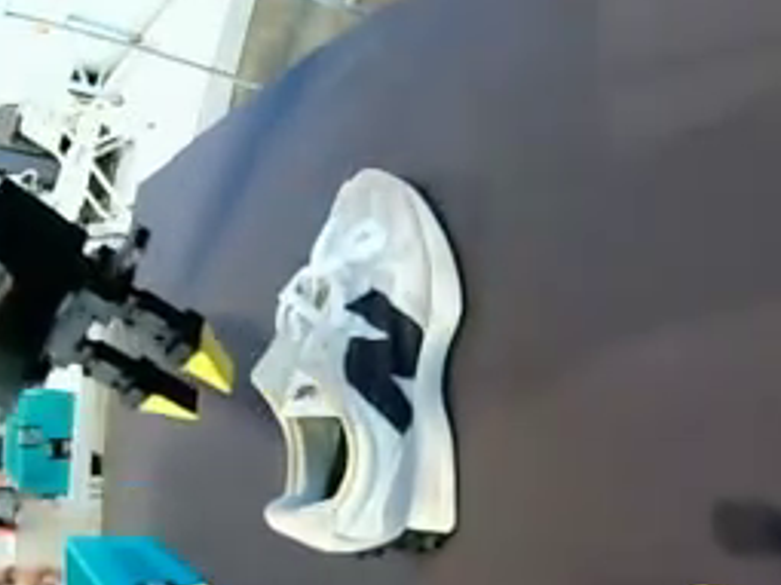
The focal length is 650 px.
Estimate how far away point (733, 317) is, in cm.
32.2
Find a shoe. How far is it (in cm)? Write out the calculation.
Position in the image: (347, 372)
Edge pixels: (262, 358), (445, 364)
Span in pixels = sqrt((445 - 262)^2 + (364 - 358)^2) = 183 px
Real span: about 12.7 cm
Depth = focal length * real span / span in pixels = 650 * 12.7 / 183 = 45.1 cm
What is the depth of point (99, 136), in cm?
394.8
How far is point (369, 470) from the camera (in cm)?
41.1
